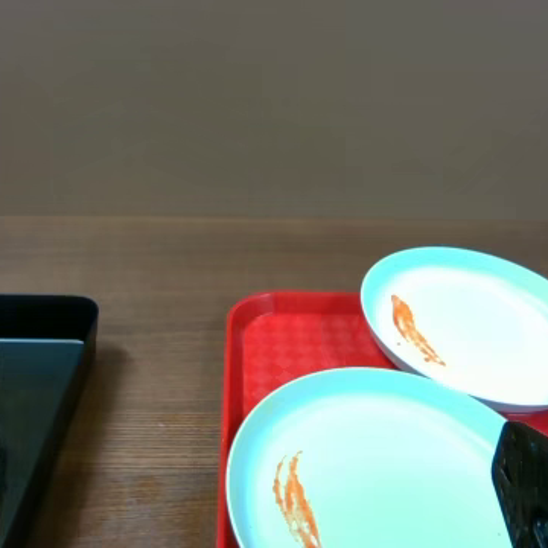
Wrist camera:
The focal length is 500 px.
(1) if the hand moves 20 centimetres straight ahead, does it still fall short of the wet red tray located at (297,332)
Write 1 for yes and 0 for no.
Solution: 1
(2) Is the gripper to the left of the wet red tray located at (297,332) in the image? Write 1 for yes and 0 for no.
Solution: 1
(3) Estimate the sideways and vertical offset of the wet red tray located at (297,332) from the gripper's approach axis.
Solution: right 3.9 centimetres and down 15.1 centimetres
